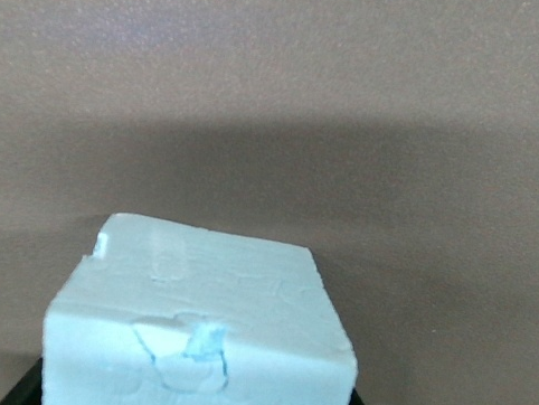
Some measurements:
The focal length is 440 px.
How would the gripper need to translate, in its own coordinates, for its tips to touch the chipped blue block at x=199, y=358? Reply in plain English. Approximately 0.3 inches to the right, 1.7 inches up and 3.0 inches back.
